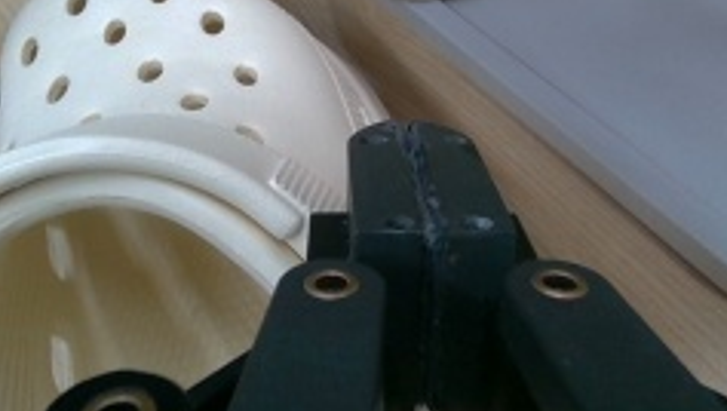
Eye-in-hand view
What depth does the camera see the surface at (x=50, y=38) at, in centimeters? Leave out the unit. 17.6
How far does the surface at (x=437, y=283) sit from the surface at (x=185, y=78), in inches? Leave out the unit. 4.1
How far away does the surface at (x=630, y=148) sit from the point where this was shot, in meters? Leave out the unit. 0.181
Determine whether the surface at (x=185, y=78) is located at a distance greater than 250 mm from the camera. no
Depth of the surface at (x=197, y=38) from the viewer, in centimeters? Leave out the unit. 16.7
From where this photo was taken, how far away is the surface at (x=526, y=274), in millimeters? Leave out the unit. 77
